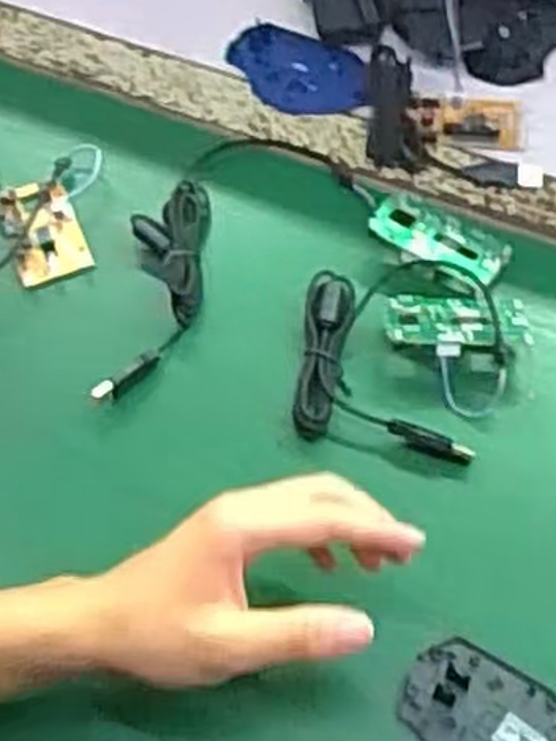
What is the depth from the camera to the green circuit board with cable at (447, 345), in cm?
59.8
